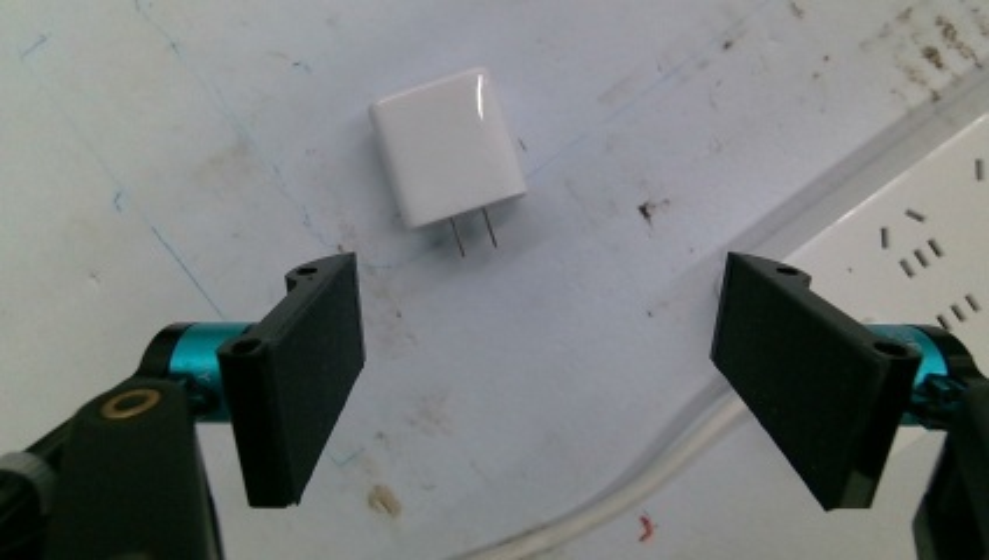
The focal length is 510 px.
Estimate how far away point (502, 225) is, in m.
0.207
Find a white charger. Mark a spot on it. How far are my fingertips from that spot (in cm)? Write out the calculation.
Where the fingertips would meet: at (540, 289), depth: about 11.2 cm
White charger: at (444, 138), depth: about 18.0 cm
Forward = object depth - fingertip depth = 18.0 - 11.2 = 6.8 cm
Right of the fingertips: about -2.8 cm
Down from the fingertips: about -5.2 cm
Distance = sqrt(forward^2 + right^2 + down^2) = sqrt(6.8^2 + (-2.8)^2 + (-5.2)^2) = 9.0 cm
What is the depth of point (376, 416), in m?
0.209
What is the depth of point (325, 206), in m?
0.205
